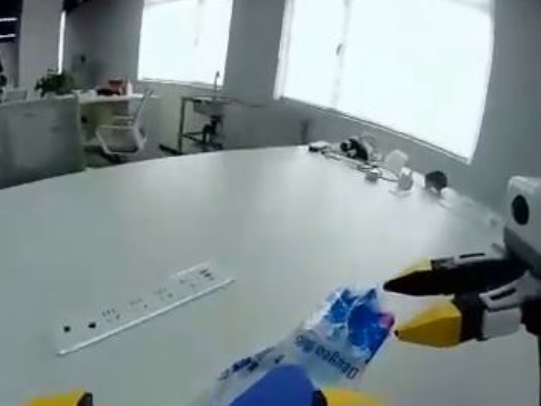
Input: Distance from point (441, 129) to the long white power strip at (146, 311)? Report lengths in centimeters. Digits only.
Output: 230.1
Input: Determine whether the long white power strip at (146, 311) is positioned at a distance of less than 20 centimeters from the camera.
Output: No
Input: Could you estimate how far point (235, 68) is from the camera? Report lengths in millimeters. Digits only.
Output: 3014
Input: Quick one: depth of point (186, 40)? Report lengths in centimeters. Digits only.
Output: 341.0
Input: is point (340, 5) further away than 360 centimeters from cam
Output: No
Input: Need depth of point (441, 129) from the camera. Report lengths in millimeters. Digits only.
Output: 2067
